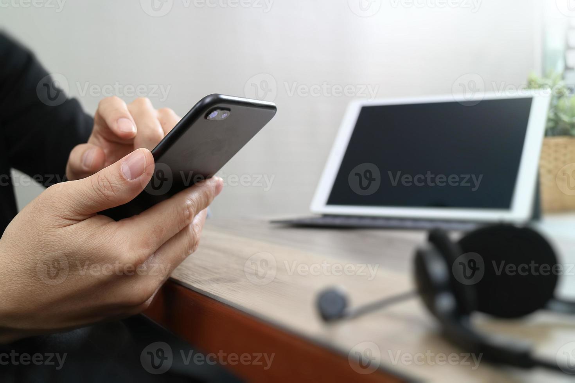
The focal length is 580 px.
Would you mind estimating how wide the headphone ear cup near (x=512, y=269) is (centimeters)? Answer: 6.0
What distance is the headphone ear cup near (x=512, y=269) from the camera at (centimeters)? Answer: 36.3
